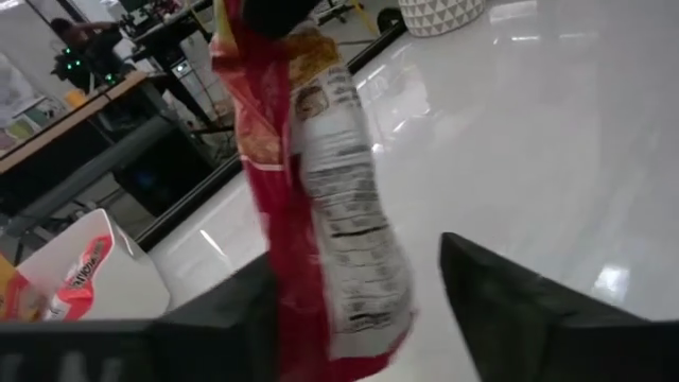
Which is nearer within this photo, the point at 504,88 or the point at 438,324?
the point at 438,324

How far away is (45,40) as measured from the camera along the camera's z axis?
7.469 feet

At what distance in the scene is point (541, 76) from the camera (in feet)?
1.157

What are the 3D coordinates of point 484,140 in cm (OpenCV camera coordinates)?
(13.2, -5.0, 31.9)

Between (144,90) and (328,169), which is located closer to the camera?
(328,169)

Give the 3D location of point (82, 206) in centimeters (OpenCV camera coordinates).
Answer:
(-193.2, 9.1, 252.5)

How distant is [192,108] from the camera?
2943mm

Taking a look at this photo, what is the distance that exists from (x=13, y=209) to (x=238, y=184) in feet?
7.820

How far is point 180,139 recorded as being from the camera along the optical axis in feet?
8.308

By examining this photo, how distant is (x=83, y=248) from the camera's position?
35.7 centimetres

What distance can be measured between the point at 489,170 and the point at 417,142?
91mm

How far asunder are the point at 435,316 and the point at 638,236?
0.418 feet

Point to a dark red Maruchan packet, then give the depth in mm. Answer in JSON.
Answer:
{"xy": [317, 191], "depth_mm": 83}

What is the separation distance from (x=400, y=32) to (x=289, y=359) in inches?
25.18

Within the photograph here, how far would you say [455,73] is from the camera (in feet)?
1.426

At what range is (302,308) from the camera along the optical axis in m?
0.087

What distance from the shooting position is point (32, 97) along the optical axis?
2269mm

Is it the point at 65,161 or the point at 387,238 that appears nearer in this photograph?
the point at 387,238
